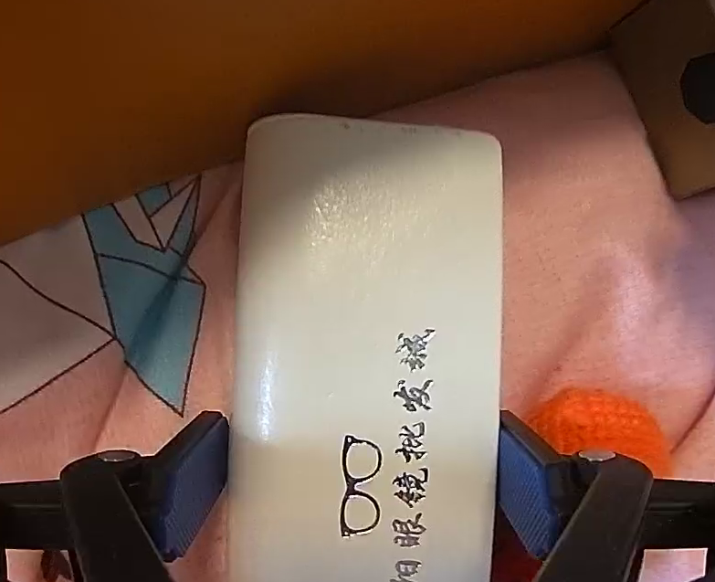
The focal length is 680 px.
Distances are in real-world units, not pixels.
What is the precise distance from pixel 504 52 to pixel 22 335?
0.15 m

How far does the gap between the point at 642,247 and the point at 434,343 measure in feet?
0.28

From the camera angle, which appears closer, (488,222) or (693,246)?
(488,222)

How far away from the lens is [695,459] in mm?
165

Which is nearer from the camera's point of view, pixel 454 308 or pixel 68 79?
pixel 68 79

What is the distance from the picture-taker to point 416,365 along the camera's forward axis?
5.16 inches

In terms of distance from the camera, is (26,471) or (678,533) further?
(26,471)

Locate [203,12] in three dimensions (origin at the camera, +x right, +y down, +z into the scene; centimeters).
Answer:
(-2.5, -4.6, 10.3)

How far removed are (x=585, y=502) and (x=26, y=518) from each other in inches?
3.09

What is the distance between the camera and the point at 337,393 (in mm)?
129

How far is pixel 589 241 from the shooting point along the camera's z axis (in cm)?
17.8

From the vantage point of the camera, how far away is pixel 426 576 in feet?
0.41

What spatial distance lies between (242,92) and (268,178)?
21 mm

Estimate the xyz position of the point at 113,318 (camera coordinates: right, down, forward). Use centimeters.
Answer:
(-6.0, 0.7, 16.0)

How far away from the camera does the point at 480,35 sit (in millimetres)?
159

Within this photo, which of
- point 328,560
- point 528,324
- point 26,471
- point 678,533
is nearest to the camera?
point 678,533

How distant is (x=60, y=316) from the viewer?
0.15 meters

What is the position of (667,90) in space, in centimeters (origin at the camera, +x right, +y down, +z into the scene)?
(9.2, -5.8, 18.0)

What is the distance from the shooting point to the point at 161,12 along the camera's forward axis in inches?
3.85

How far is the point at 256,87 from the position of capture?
138 mm

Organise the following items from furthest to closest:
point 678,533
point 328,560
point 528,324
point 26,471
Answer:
point 528,324 → point 26,471 → point 328,560 → point 678,533

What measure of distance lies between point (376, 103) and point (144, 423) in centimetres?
10.2

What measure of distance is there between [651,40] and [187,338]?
157mm
